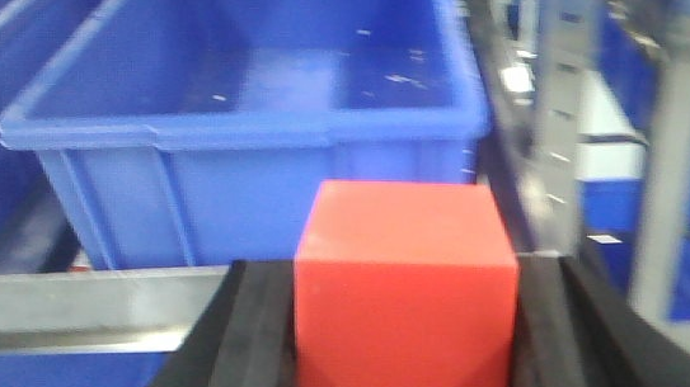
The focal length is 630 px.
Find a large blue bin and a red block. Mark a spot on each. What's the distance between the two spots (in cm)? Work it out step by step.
Large blue bin: at (262, 170), depth ≈ 49.1 cm
Red block: at (404, 311), depth ≈ 9.6 cm
Offset in the image plane ≈ 11.1 cm
Depth offset = 49.1 - 9.6 = 39.5 cm
Total distance = √(offset in the image plane² + depth offset²) = √(11.1² + 39.5²) = 41.0 cm
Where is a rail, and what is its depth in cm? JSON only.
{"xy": [84, 298], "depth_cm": 58.1}
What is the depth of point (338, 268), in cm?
9.3
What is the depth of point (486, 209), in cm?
11.1
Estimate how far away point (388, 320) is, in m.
0.097
